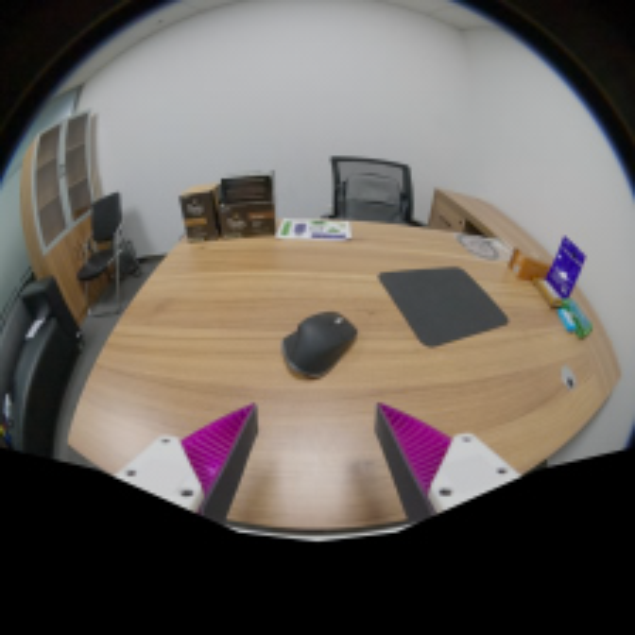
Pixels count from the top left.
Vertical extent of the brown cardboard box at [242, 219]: 8.7 centimeters
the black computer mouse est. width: 6.9 centimeters
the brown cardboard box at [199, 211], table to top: 14.7 centimeters
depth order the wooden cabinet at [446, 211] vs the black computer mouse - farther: The wooden cabinet
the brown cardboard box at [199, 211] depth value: 55.0 centimeters
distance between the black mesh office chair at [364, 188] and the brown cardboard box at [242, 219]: 66.3 centimeters
